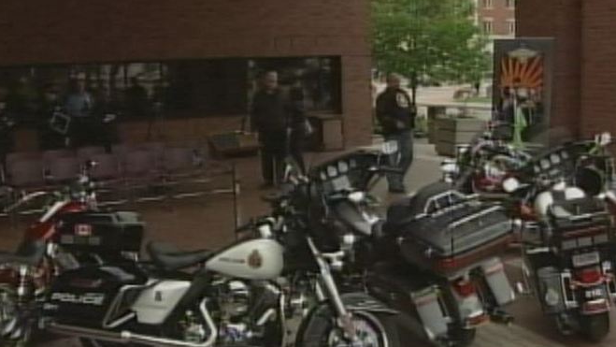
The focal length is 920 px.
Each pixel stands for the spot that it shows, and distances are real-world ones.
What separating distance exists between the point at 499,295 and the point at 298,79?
45.0ft

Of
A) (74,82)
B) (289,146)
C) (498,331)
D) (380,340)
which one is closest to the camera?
(380,340)

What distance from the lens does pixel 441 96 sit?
5564 centimetres

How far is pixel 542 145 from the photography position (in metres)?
9.19

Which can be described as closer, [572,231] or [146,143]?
[572,231]

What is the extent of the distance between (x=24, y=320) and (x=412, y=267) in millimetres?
2510

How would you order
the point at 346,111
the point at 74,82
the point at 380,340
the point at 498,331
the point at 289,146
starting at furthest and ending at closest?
the point at 346,111 → the point at 74,82 → the point at 289,146 → the point at 498,331 → the point at 380,340

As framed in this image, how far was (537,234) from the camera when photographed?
633 cm

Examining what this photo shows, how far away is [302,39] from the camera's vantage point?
62.0ft

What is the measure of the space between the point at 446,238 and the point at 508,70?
14.8 ft

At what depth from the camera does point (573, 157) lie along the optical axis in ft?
23.4

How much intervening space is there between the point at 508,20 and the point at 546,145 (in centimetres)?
6958

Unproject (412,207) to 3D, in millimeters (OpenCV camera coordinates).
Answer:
(660, 212, 5803)

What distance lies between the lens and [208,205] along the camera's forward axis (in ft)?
40.7

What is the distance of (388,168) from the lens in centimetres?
565

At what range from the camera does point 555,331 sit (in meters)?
6.55

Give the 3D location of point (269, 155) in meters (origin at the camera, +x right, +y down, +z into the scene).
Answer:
(-0.56, -0.26, 13.56)

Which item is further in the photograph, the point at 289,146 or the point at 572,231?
the point at 289,146

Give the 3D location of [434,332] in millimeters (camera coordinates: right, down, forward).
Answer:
(779, 980, 5678)

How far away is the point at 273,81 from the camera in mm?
13522

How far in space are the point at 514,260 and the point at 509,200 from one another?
1.37 meters

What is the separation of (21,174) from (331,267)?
734 cm

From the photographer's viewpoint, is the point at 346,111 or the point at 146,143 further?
the point at 346,111
